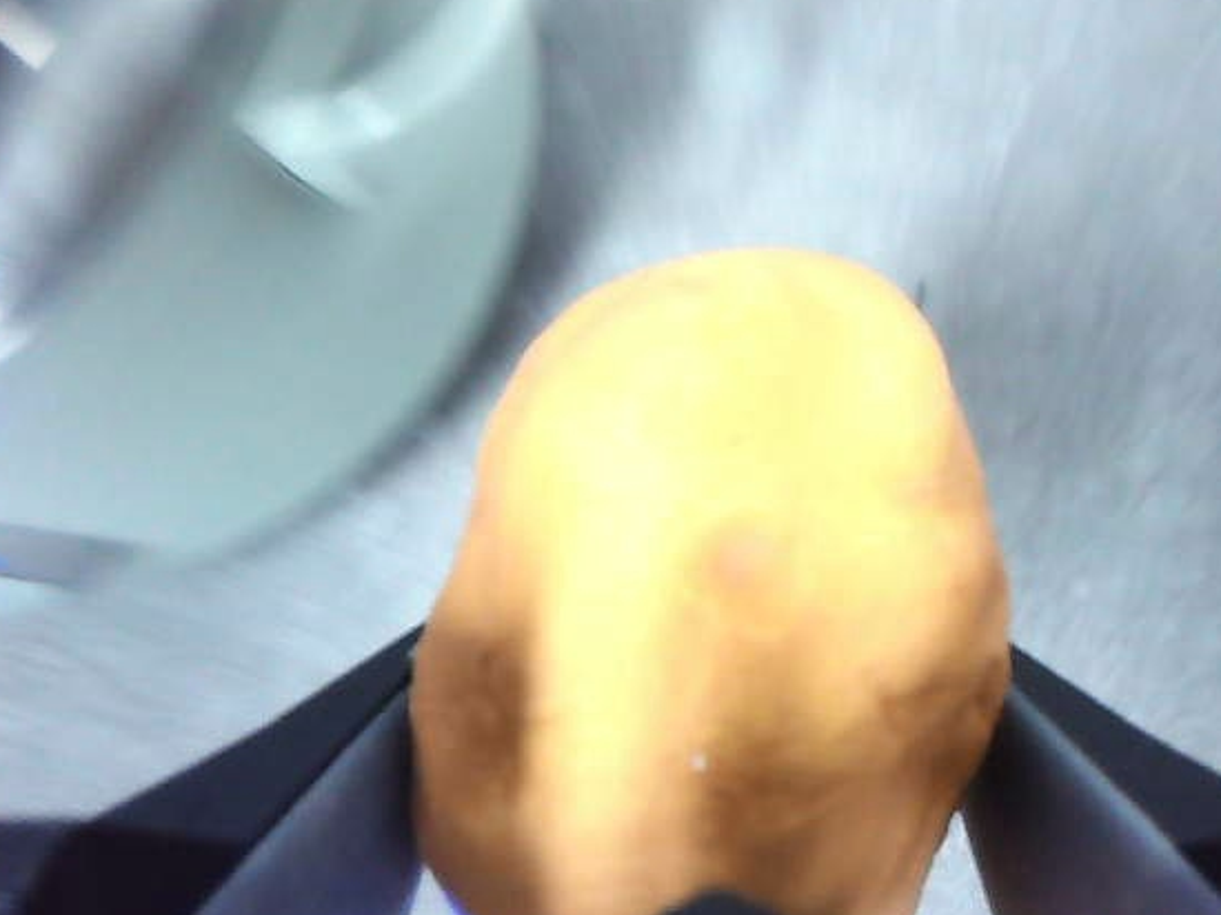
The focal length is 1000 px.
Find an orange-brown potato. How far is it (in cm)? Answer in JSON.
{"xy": [715, 651], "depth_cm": 8.0}
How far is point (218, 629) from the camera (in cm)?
28.6
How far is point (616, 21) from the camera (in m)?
0.296
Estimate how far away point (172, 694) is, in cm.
28.5
